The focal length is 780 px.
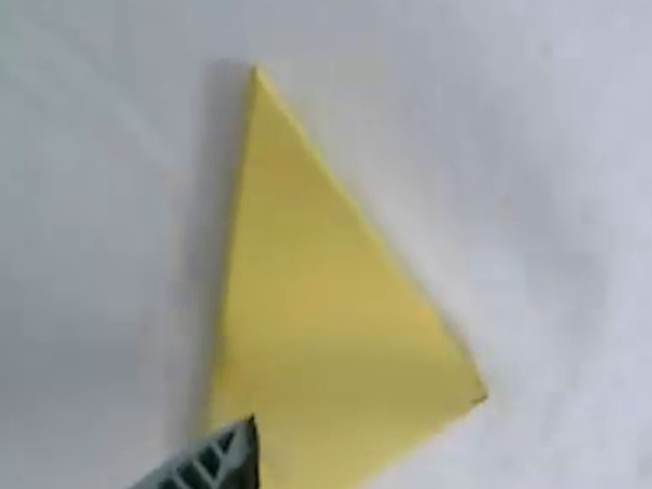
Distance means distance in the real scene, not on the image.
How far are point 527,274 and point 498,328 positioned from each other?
0.037 feet

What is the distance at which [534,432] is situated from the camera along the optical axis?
15.2cm

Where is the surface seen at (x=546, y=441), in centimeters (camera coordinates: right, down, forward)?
(4.3, 3.8, 15.2)

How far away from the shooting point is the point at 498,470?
0.501 feet

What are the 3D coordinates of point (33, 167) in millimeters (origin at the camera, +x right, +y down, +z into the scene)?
(-51, -13, 138)

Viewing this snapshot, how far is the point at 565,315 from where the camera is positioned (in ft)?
0.484

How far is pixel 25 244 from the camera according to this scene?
141 mm

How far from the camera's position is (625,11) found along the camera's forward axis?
13.7 centimetres

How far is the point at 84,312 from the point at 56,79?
0.136ft

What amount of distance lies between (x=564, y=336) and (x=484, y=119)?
4.3 cm

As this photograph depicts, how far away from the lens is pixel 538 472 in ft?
0.502

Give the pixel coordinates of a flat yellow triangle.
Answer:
(322, 328)

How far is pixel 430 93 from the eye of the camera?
139 millimetres

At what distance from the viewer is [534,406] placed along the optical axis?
0.151 m

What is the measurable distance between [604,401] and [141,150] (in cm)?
9.8
